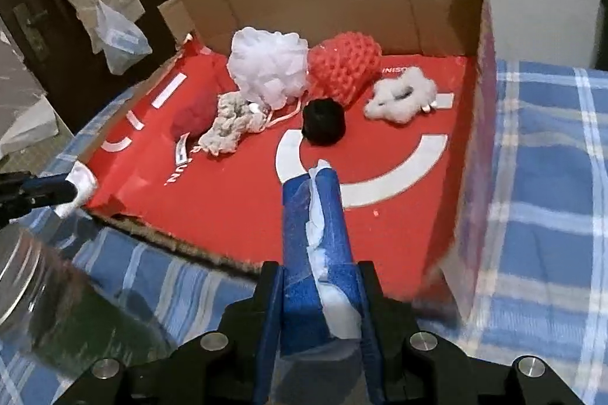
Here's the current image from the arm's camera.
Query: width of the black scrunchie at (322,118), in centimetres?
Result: About 3.2 cm, judging by the image.
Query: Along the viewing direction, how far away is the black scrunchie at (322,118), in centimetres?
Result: Its depth is about 26.6 cm.
